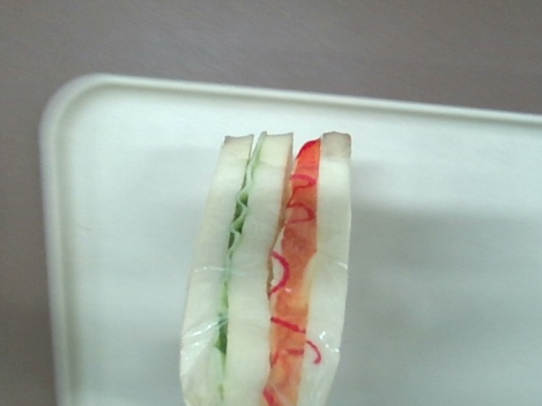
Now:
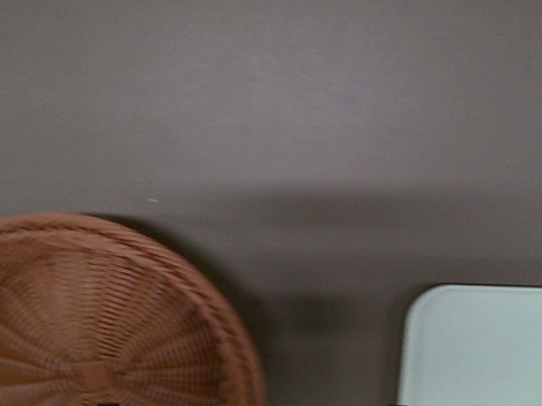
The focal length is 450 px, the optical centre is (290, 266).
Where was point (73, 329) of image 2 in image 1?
out of view
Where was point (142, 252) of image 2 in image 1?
out of view
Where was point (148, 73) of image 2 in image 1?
out of view
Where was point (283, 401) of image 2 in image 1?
out of view
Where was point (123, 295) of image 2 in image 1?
out of view
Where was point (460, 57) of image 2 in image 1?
out of view
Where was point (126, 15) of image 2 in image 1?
out of view
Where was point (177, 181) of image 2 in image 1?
out of view
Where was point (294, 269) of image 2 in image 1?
out of view
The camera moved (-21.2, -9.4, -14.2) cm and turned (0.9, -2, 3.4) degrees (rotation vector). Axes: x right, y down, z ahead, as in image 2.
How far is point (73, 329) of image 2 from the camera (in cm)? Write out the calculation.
In image 1: out of view, so can't triangulate
Depth ≈ 38.0 cm
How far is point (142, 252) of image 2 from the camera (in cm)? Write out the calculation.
In image 1: out of view, so can't triangulate
Depth ≈ 31.3 cm
